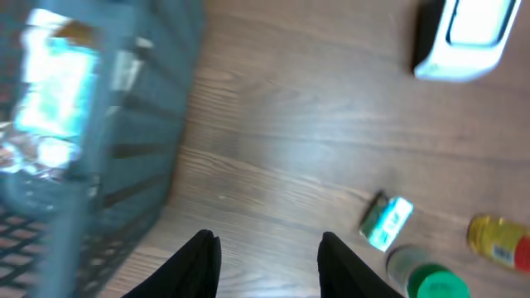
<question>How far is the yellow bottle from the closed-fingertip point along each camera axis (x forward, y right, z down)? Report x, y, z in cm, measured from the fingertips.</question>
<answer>(26.3, 31.3, 8.3)</answer>
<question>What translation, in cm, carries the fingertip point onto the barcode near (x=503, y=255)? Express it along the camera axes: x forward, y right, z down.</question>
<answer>(25.0, 30.8, 10.4)</answer>
